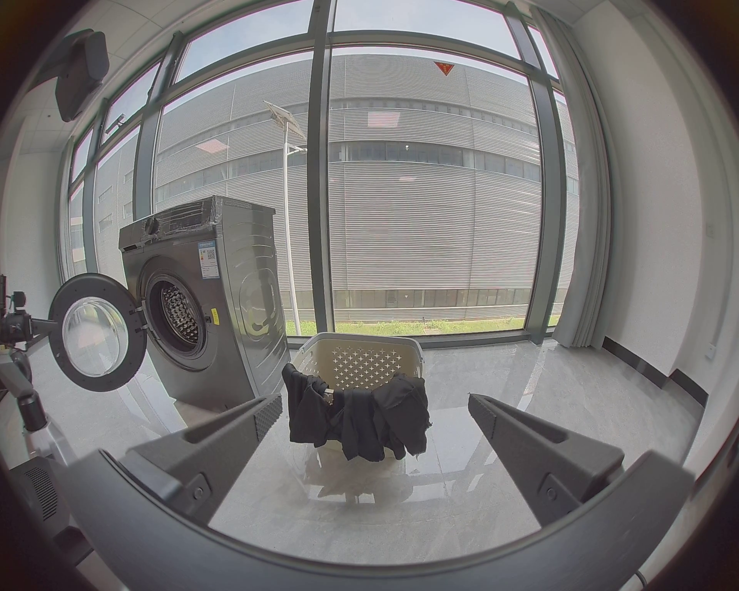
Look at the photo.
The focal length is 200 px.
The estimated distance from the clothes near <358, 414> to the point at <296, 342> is 89.4 cm.
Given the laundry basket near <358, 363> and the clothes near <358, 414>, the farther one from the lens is the laundry basket.
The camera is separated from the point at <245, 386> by 60.5 cm.
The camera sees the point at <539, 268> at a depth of 113.6 cm.
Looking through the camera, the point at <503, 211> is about 106.1 cm away.
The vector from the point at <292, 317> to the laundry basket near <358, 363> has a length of 69.6 cm.
